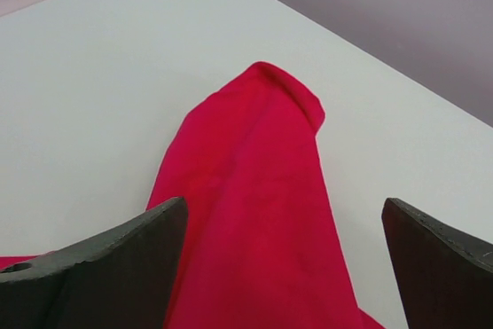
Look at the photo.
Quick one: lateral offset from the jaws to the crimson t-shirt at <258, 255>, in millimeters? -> left: 20 millimeters
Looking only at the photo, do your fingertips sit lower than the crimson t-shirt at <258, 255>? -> no
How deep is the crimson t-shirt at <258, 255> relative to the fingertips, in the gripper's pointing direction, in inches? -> ~1.0 inches
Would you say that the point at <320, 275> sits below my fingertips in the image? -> yes
